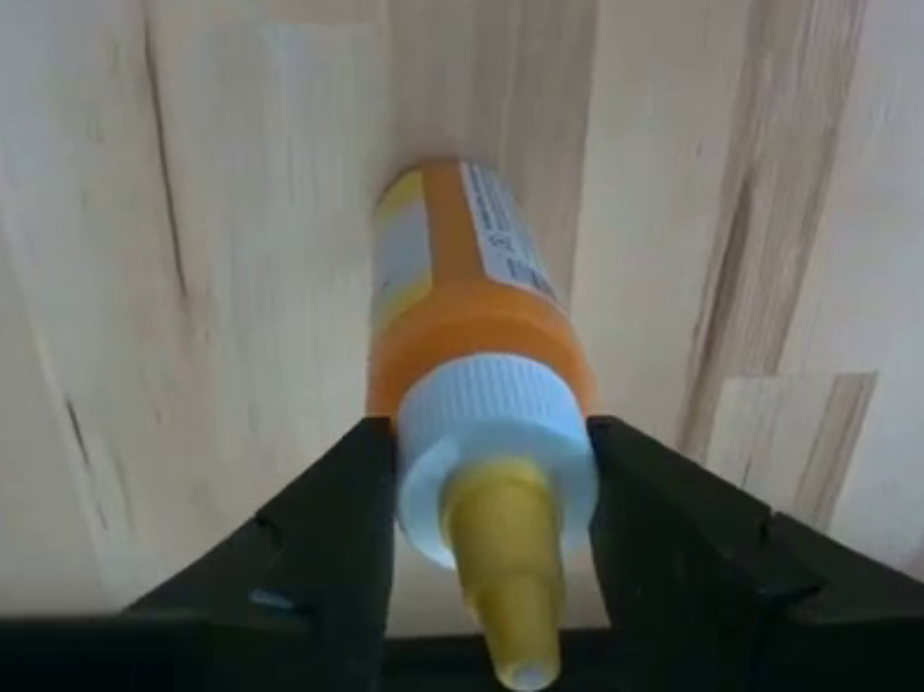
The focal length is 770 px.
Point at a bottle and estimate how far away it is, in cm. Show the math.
Location: (479, 378)
Edge pixels: (395, 428), (585, 422)
Apparent size = √((585 − 395)² + (428 − 422)²) = 190 px
True size ≈ 2.4 cm
Distance = focal length × true size ÷ apparent size = 770 × 2.4 ÷ 190 = 9.7 cm
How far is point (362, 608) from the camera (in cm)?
7.7
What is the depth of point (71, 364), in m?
0.19
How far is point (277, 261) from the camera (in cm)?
18.0
